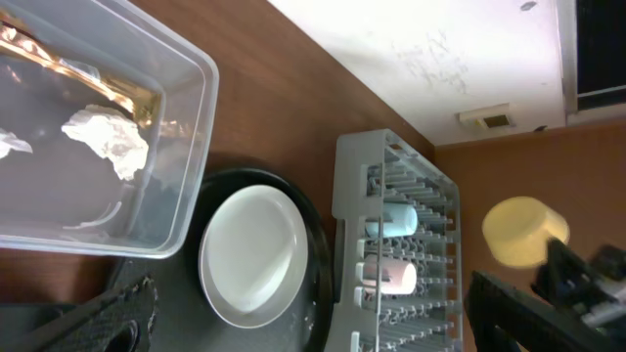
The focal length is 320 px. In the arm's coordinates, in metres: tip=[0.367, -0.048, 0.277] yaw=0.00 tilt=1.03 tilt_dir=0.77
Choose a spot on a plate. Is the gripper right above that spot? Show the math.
Plate: pixel (252, 245)
Spot straight below the gripper: (93, 255)
Error right in the image: about 0.219 m
Error up in the image: about 0.000 m
Image right, in the arm's axes = (cos(yaw), sin(yaw)) = (cos(0.00), sin(0.00)) = (1.000, 0.000)
Image up, in the arm's axes = (-sin(yaw), cos(yaw)) = (0.000, 1.000)
Move = error right * image right + error up * image up = 0.219 * (1.000, 0.000) + 0.000 * (0.000, 1.000) = (0.219, 0.000) m
Target = tip + move = (0.367, -0.048) + (0.219, 0.000) = (0.586, -0.048) m
Length of the move = sqrt(0.219^2 + 0.000^2) = 0.219 m
Lined up (within 0.02 m)? 0.219 >= 0.02, so no
